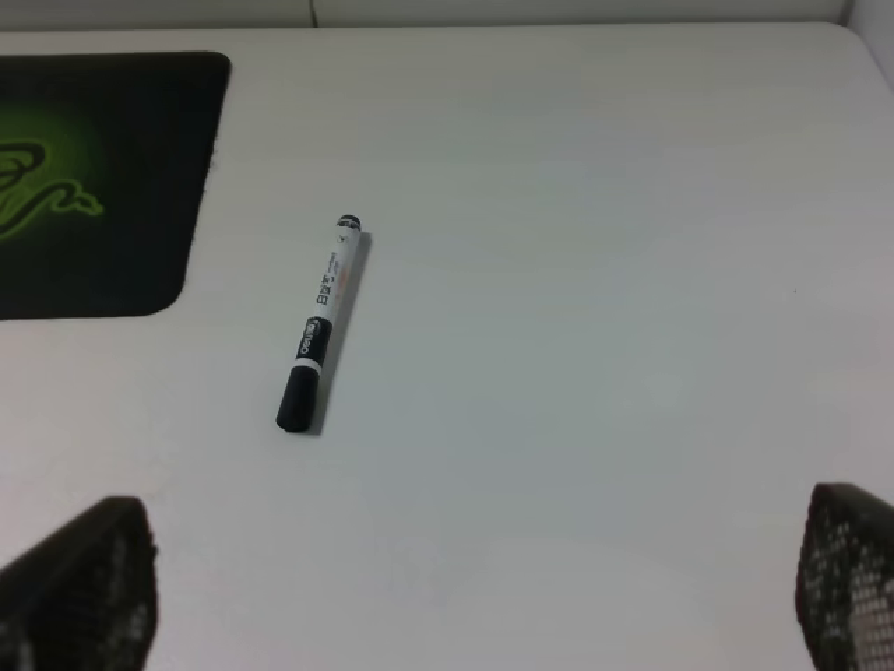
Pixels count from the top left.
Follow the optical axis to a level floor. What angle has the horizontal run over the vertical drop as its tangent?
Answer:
approx. 38 deg
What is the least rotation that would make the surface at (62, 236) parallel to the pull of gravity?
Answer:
approx. 88 deg
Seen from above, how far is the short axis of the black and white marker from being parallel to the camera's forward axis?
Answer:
approx. 81 deg
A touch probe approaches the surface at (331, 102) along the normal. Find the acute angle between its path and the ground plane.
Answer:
approx. 90 deg
